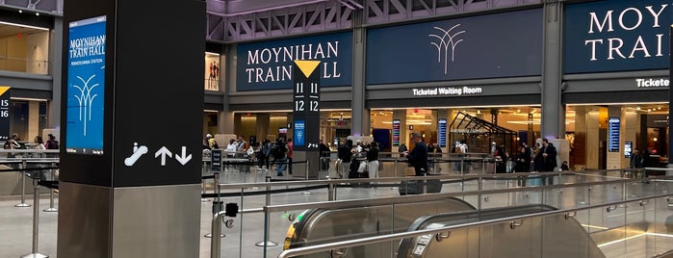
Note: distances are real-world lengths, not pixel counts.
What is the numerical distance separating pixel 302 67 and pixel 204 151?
218 inches

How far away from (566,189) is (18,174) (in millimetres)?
11457

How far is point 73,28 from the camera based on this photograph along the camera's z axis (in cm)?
476

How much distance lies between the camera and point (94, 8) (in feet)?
14.9

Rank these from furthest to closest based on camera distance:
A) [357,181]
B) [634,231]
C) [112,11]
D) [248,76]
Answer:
[248,76] → [634,231] → [357,181] → [112,11]

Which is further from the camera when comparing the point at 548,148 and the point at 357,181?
the point at 548,148

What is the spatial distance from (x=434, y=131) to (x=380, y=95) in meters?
3.37

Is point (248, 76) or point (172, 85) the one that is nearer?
point (172, 85)

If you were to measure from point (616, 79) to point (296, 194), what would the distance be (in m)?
21.5

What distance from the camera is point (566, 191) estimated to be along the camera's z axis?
844cm

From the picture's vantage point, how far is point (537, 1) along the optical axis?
2800 cm

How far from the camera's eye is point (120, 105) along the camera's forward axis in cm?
439

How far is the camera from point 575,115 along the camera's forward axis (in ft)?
98.4

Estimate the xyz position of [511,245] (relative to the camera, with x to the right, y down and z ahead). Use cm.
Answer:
(163, 108, 600)

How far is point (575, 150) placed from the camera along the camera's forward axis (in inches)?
1214

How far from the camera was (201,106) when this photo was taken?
16.1ft

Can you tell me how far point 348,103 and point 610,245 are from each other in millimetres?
27691

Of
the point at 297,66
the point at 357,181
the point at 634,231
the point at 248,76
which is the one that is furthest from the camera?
the point at 248,76

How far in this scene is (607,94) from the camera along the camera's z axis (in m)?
26.7

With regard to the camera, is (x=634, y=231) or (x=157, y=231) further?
(x=634, y=231)

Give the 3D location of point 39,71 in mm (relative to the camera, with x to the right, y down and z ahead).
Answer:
(-16043, -3099, 34812)

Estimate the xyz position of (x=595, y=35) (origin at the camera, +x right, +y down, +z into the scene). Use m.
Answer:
(10.87, -3.94, 27.00)

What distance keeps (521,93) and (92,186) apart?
2648 cm
